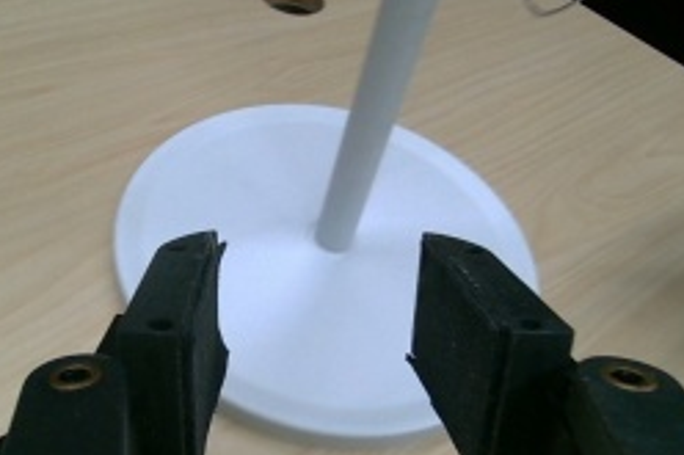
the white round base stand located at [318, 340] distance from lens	26.0 centimeters
